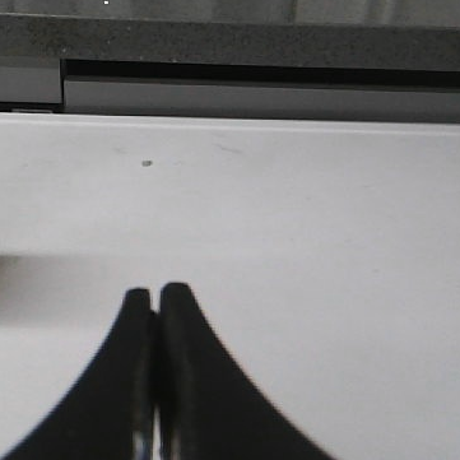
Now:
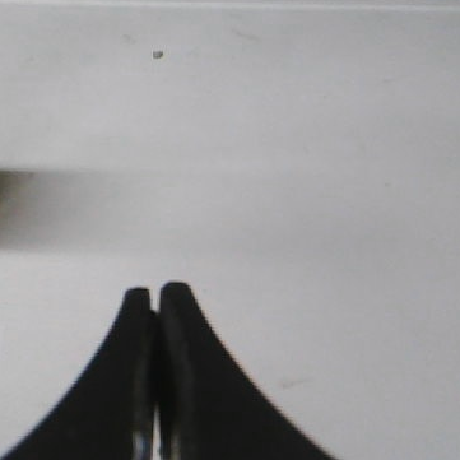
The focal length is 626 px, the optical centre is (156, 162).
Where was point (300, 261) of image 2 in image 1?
[295, 337]
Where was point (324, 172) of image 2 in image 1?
[314, 259]
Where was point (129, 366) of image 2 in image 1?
on the gripper
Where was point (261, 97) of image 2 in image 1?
[248, 197]
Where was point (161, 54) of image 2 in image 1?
[150, 163]
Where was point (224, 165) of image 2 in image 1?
[214, 251]
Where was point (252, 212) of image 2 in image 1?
[243, 292]
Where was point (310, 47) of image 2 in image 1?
[292, 159]
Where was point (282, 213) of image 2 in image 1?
[273, 293]
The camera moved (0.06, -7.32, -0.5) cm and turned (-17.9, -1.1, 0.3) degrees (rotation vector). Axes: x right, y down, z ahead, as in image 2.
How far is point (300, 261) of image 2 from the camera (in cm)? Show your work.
Match in image 1: (295, 337)
Lens distortion: small
Corrected for the turn = (295, 337) rotated by (17.9, 1.1, -0.3) degrees = (303, 137)
Parallax in y = 137 - 261 = -124 px
Pixels from centre = 137 - 162 = -25 px
Depth = (focal length * move down - pixels from centre * move ahead) / parallax = (626 * (-7.32) - (-25) * (-0.5)) / (-124) = (-4582.32 - 12.5) / (-124) = -4594.82 / (-124) = 37.1 cm
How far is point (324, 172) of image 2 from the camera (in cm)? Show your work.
Match in image 1: (314, 259)
Lens distortion: small
Corrected for the turn = (314, 259) rotated by (17.9, 1.1, -0.3) degrees = (327, 61)
Parallax in y = 61 - 172 = -111 px
Pixels from centre = 61 - 162 = -101 px
Depth = (focal length * move down - pixels from centre * move ahead) / parallax = (626 * (-7.32) - (-101) * (-0.5)) / (-111) = (-4582.32 - 50.5) / (-111) = -4632.82 / (-111) = 41.7 cm
